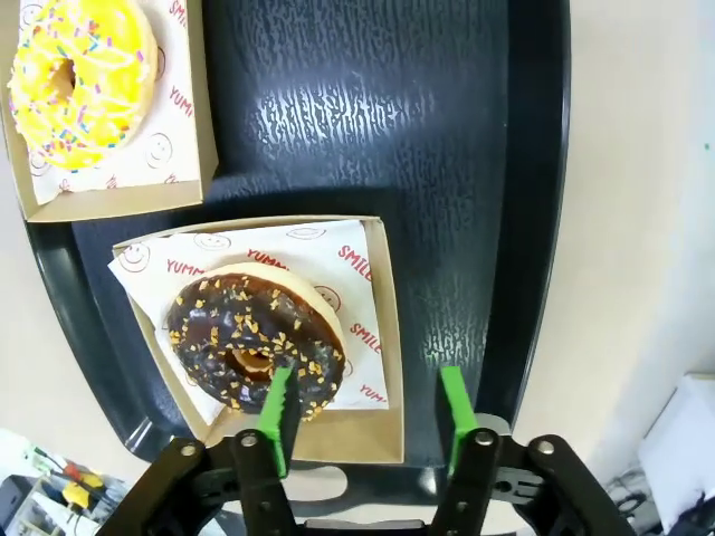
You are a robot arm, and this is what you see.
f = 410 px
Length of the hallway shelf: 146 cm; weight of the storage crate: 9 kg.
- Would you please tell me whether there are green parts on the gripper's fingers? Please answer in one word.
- Yes
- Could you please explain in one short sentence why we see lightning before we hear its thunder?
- Light travels much faster through air than sound does.
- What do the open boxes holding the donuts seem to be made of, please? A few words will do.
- Thin cardboard
- Would the dark chocolate donut at (x=255, y=335) make it through a 20 cm-wide passage?
- yes
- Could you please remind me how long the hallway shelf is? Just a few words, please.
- 146 cm long
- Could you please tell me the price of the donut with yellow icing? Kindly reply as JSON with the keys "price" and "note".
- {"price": null, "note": "I'm sorry, but the price can't be told from the photo."}
